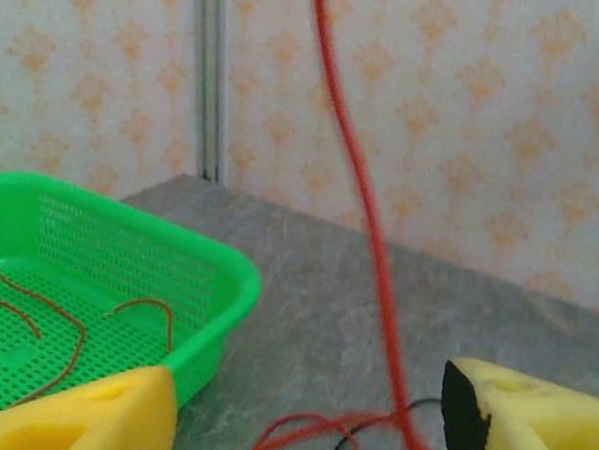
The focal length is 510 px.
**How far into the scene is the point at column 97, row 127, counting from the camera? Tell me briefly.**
Looks like 0.674 m.

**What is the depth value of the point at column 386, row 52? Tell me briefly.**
Somewhere near 0.660 m.

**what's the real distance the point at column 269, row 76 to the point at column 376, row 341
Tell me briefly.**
Looks like 0.441 m.

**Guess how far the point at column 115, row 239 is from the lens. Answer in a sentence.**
The point at column 115, row 239 sits about 0.508 m away.

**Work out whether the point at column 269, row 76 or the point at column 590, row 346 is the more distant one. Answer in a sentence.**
The point at column 269, row 76 is more distant.

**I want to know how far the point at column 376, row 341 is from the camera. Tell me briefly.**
Looks like 0.509 m.

